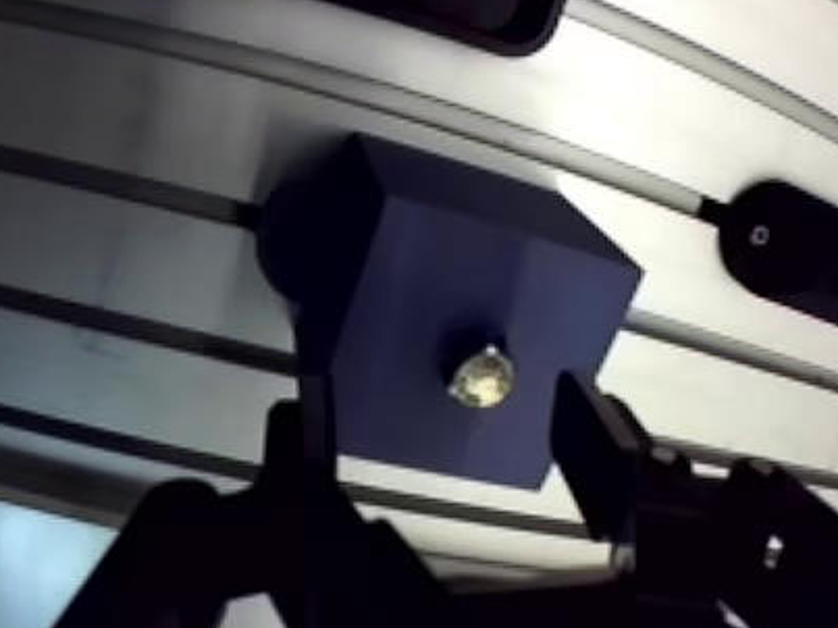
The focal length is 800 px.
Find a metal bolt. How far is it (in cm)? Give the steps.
Position in the image: (481, 373)
Endpoints: (462, 402), (506, 358)
Apparent span = sqrt((506 - 462)**2 + (402 - 358)**2) = 62 px
True span ~ 1.6 cm
Depth = focal length * true span / apparent span = 800 * 1.6 / 62 = 20.6 cm
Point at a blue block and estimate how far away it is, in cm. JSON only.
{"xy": [387, 279], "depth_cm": 19.7}
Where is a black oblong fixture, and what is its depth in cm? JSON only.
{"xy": [818, 254], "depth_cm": 25.6}
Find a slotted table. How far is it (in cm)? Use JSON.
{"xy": [13, 196], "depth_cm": 25.5}
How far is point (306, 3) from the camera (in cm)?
23.2
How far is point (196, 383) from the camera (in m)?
0.290
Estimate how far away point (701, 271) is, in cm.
27.8
